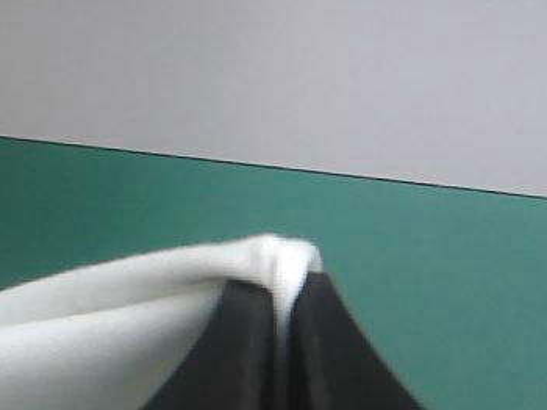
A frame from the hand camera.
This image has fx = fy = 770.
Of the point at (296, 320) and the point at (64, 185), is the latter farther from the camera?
Yes.

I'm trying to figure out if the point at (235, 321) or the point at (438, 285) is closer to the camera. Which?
The point at (235, 321).

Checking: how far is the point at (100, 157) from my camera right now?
64.4 cm.

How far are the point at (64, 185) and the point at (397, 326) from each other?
28.4 cm.

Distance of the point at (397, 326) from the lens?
56.5 cm.

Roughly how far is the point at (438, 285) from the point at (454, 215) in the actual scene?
6.6 cm.

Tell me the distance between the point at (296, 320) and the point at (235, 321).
0.8 cm.

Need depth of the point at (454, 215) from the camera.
62.0 cm.

